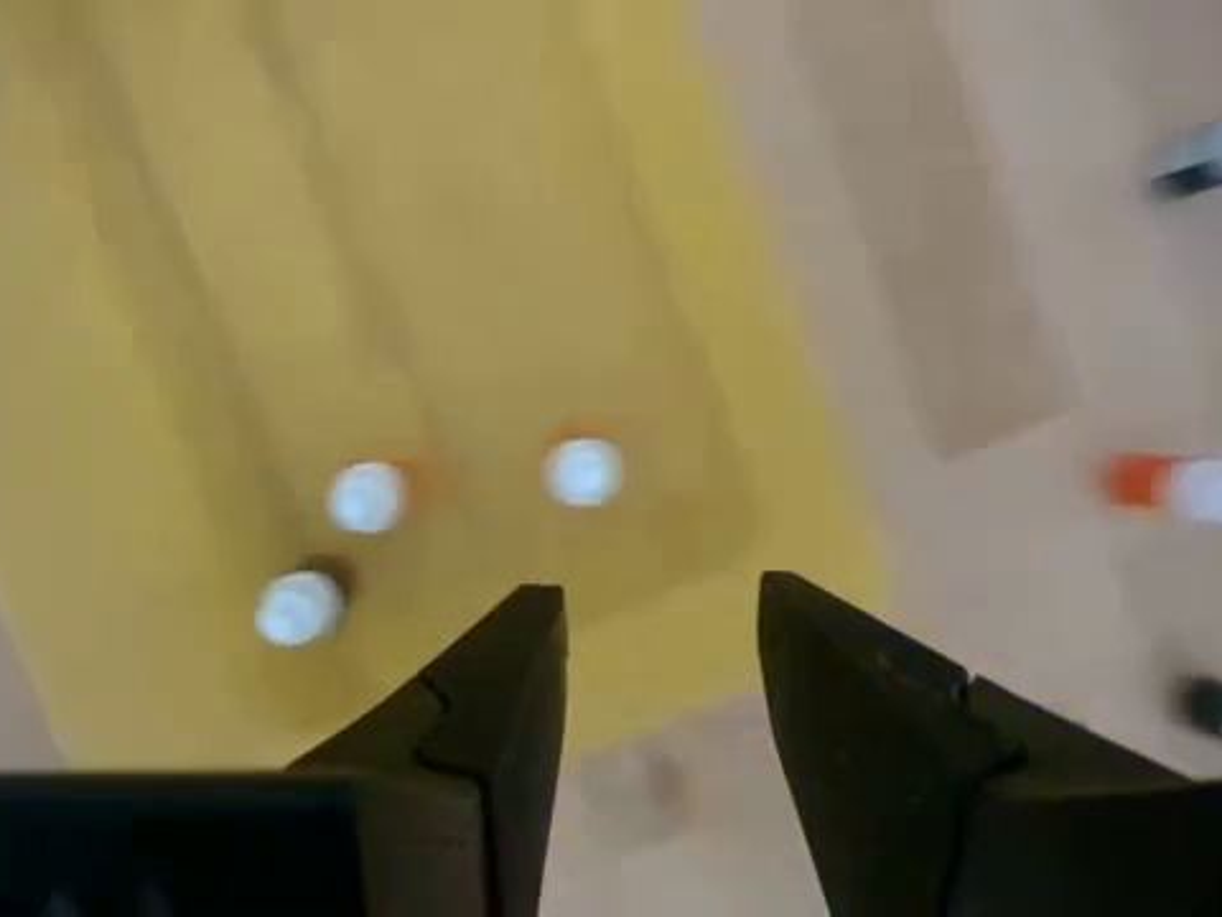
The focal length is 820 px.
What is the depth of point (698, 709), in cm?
25.2
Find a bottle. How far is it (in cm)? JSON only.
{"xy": [1218, 492], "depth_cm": 22.0}
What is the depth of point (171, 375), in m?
0.234
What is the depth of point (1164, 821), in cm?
4.2
